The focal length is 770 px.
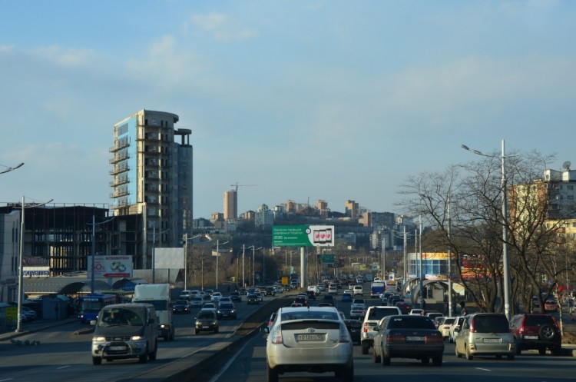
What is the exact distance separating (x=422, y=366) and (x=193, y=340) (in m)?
23.5

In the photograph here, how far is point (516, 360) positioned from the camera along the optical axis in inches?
1110

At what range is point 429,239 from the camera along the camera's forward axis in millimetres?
56625

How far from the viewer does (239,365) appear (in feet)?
83.1

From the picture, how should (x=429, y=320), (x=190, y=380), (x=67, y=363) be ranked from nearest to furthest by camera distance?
(x=190, y=380) < (x=429, y=320) < (x=67, y=363)

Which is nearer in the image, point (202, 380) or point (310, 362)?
point (310, 362)

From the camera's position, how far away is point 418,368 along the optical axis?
2306cm

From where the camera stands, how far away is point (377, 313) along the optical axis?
33.8 meters

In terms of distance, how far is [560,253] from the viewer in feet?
221

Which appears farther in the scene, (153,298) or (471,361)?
(153,298)

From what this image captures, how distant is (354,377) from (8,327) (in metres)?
47.8

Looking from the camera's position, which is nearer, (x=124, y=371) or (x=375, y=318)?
(x=124, y=371)

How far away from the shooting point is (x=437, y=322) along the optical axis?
52.1m

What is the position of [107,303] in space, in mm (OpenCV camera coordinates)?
(-15810, 9843, 67250)

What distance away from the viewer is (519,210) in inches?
1842

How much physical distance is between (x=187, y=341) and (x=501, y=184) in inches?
797

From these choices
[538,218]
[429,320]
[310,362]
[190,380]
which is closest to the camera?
[310,362]

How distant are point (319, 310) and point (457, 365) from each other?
9.14 m

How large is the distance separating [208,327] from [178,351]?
17.8 meters

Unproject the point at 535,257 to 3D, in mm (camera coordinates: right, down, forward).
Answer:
(17499, 4666, 54125)

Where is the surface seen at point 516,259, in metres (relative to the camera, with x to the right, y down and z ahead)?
(15.83, 4.73, 53.06)

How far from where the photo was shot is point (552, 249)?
54.2 m

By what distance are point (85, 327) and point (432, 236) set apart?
2957 cm
